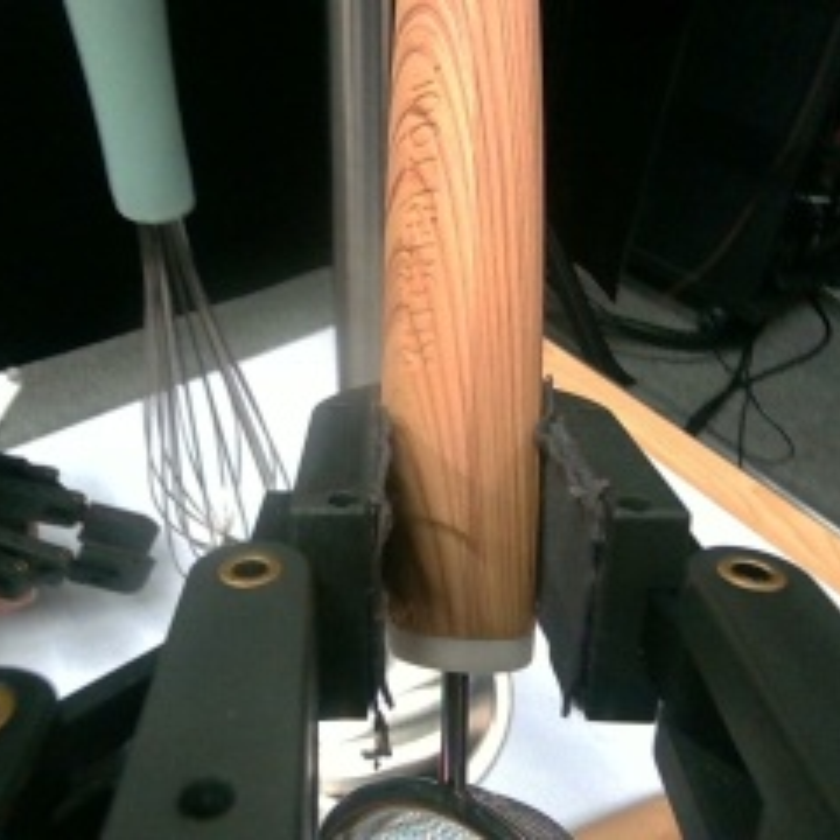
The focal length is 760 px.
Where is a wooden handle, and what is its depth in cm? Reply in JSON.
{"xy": [460, 341], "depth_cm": 9.6}
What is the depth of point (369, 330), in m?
0.244
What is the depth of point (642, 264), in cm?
170.2
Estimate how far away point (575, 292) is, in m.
1.469
